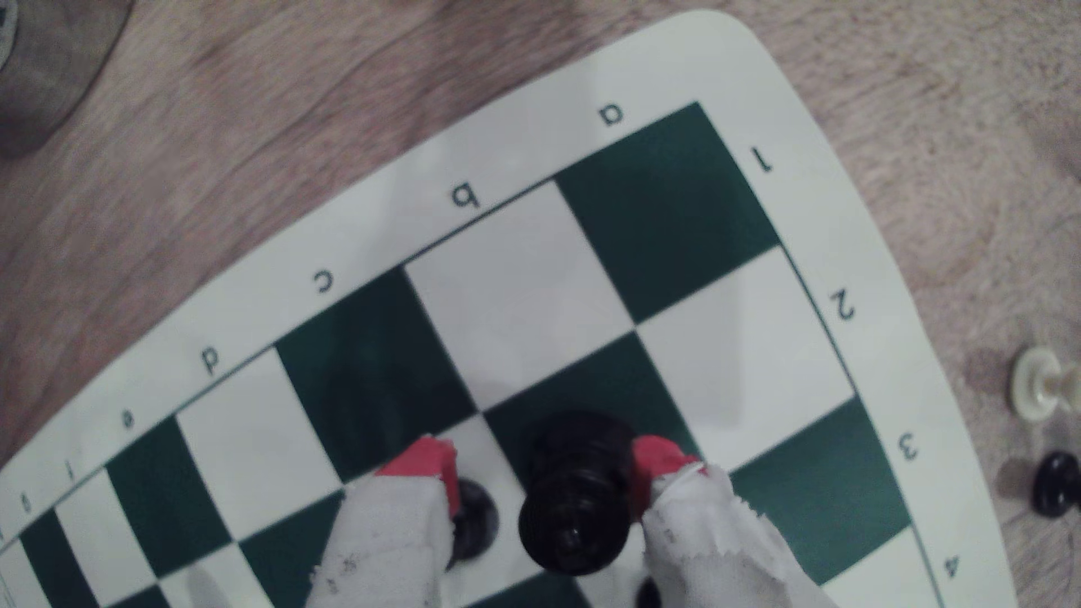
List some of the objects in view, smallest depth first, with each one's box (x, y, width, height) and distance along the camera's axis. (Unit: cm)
black chess piece: [1033, 451, 48, 67]; 13.1 cm
white chess piece: [1010, 347, 71, 75]; 13.2 cm
black chess piece: [448, 478, 51, 91]; 13.7 cm
green and white chessboard: [0, 12, 1016, 596]; 14.8 cm

